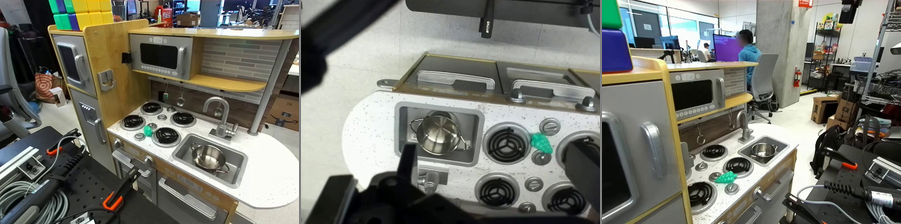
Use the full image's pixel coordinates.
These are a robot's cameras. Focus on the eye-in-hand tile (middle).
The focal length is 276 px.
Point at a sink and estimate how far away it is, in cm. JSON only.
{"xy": [470, 119], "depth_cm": 80.3}
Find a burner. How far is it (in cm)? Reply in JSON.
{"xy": [507, 145], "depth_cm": 78.1}
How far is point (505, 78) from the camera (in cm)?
99.0
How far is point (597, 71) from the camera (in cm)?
122.9
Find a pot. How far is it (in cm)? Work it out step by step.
Position in the image: (438, 134)
Endpoints: (417, 139), (459, 130)
Apparent span = sqrt((459 - 417)^2 + (139 - 130)^2) = 43 px
Physical span: about 13.5 cm
Distance = focal length * physical span / apparent span = 276 * 13.5 / 43 = 86.7 cm
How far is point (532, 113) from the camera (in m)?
0.74
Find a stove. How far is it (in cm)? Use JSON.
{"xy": [520, 170], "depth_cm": 81.7}
